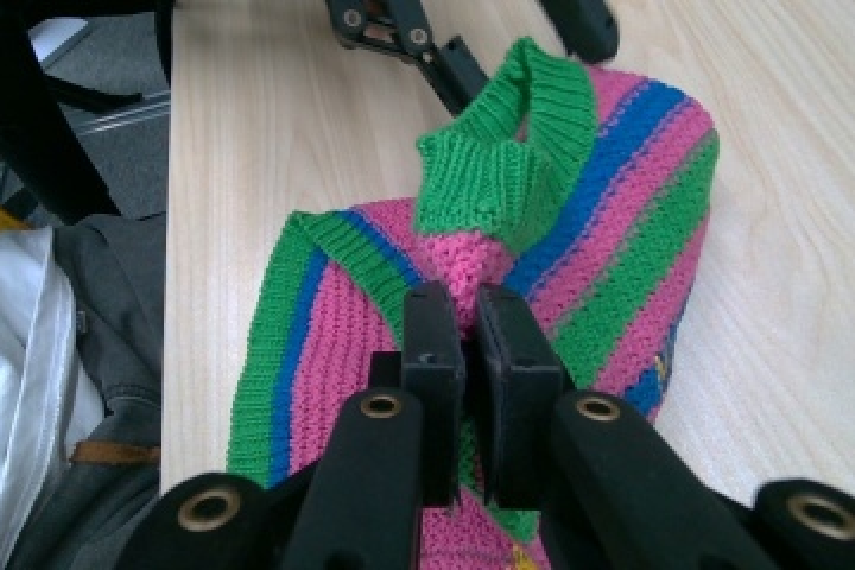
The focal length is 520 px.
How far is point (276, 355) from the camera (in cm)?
17.0
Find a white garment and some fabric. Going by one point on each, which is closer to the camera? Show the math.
White garment: at (3, 404), depth: about 25.8 cm
Fabric: at (556, 212), depth: about 16.1 cm
Compare the depths: 16.1 < 25.8
Closer: fabric
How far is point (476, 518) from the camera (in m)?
0.12
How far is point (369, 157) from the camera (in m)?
0.24
